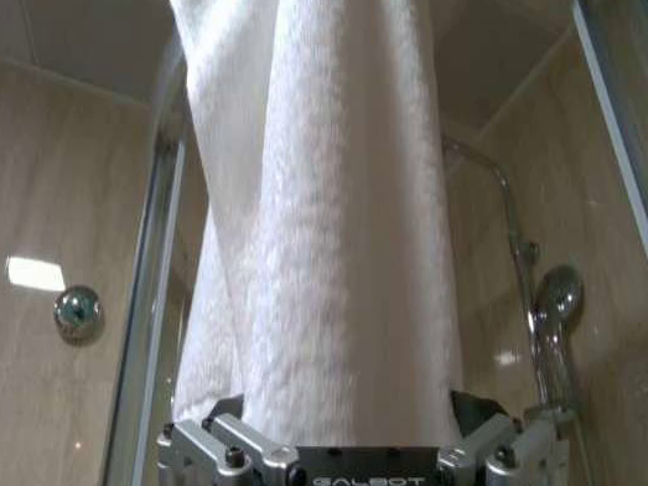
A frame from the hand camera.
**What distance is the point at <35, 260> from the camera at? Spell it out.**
eighty-eight centimetres

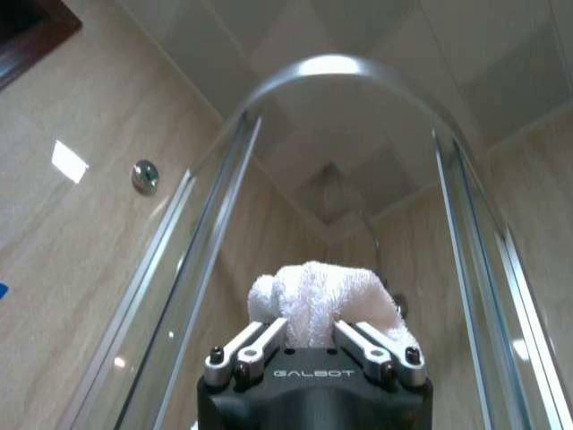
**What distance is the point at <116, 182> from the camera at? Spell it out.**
ninety-seven centimetres

